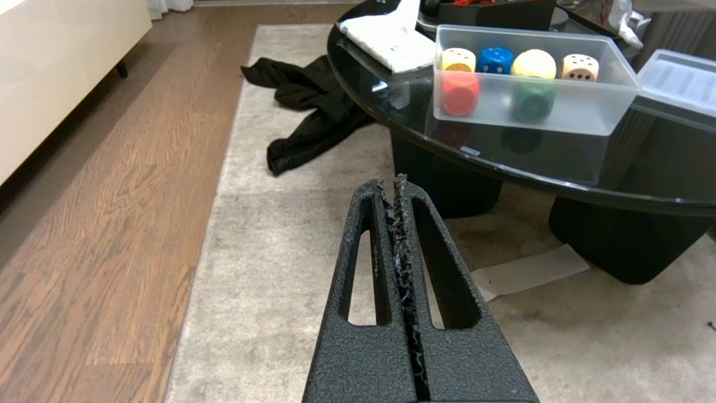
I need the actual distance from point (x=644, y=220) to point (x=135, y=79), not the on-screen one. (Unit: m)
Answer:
1.63 m.
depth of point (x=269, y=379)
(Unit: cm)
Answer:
76 cm.
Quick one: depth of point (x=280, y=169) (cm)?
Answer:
119 cm.
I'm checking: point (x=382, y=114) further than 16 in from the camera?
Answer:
Yes.
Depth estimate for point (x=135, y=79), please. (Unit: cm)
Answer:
161 cm.
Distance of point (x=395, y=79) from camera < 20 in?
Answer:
No.
